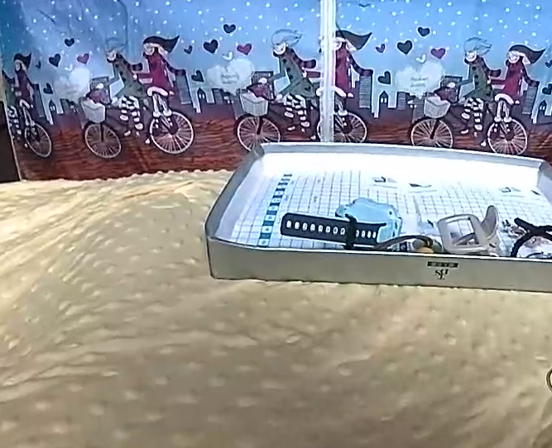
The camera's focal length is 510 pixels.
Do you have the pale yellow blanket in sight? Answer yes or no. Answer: Yes.
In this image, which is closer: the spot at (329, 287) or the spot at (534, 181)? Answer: spot at (329, 287)
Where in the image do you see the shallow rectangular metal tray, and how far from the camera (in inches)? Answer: (418, 274), 14.7 in
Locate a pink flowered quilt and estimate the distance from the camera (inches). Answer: Not in view.
